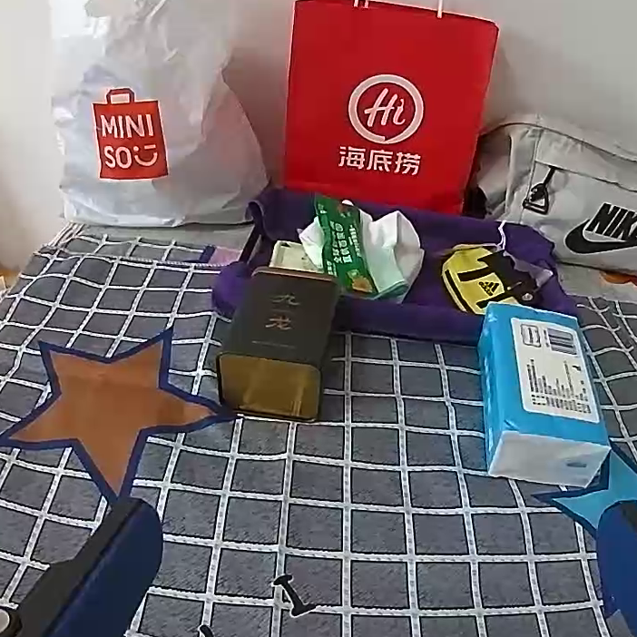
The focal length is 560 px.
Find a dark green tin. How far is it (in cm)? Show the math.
Pixel: (278, 342)
Opposite edges: (227, 334), (327, 351)
Size in pixels = √((327 - 227)² + (351 - 334)²) = 101 px
Physical size ≈ 7.7 cm
Distance = focal length · physical size / size in pixels = 560 · 7.7 / 101 = 42.7 cm
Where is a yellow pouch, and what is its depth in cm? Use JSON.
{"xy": [485, 279], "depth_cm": 58.9}
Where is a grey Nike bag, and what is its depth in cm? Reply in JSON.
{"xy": [607, 201], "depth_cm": 65.2}
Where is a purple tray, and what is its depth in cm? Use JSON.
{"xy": [453, 315], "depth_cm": 51.6}
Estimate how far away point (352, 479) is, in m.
0.40
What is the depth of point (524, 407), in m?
0.40
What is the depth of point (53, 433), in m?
0.38
